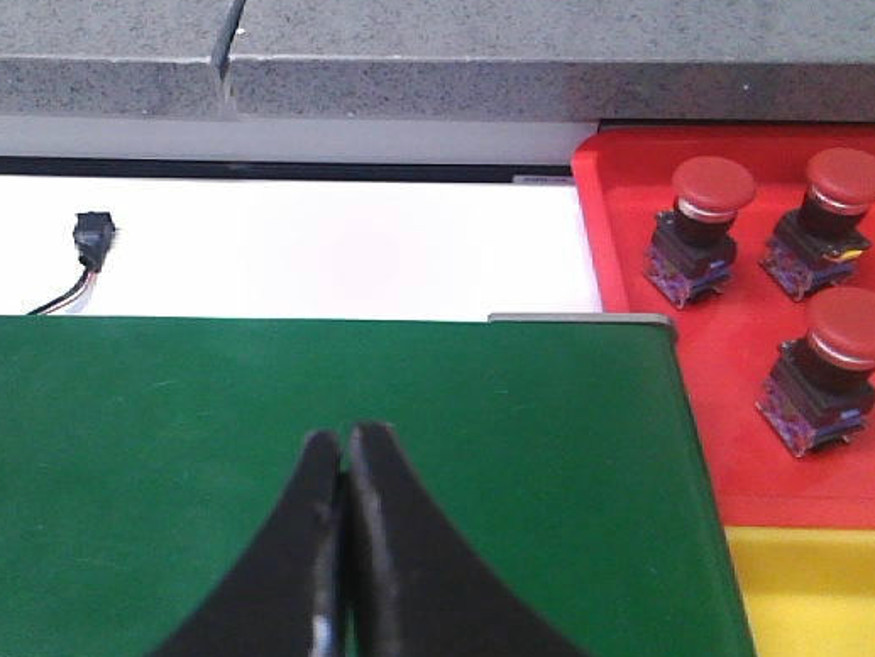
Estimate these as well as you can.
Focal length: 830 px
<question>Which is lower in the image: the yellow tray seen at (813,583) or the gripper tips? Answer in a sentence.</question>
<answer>In the image, the yellow tray seen at (813,583) appears lower than the gripper tips.</answer>
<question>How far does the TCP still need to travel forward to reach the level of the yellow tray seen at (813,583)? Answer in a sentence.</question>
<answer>Along the tool axis, the yellow tray seen at (813,583) sits beyond the tool tip by 6.9 inches.</answer>
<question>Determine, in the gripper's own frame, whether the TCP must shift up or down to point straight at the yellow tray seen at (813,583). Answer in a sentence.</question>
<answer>In the gripper's frame, pointing straight at the yellow tray seen at (813,583) requires the gripper to move down.</answer>
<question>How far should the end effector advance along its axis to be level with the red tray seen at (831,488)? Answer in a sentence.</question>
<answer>Looking down the gripper's axis, the fingertips are behind the red tray seen at (831,488) by 8.5 inches.</answer>
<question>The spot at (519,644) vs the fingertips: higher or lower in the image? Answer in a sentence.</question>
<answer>The spot at (519,644) is lower in the image.</answer>
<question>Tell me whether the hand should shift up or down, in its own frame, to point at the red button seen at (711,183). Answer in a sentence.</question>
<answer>In the gripper's frame, the vertical direction toward the red button seen at (711,183) is down.</answer>
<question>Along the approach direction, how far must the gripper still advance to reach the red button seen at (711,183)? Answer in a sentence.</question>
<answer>The forward distance from the fingertips along the tool axis to the red button seen at (711,183) is 11.5 inches.</answer>
